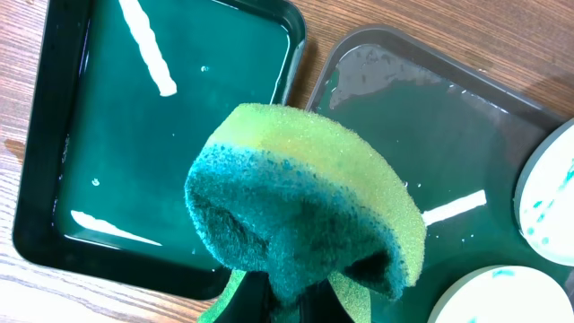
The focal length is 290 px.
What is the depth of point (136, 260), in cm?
28.6
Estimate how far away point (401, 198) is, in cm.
8.0
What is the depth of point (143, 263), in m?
0.287
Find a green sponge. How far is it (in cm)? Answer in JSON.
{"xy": [306, 213], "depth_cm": 7.2}
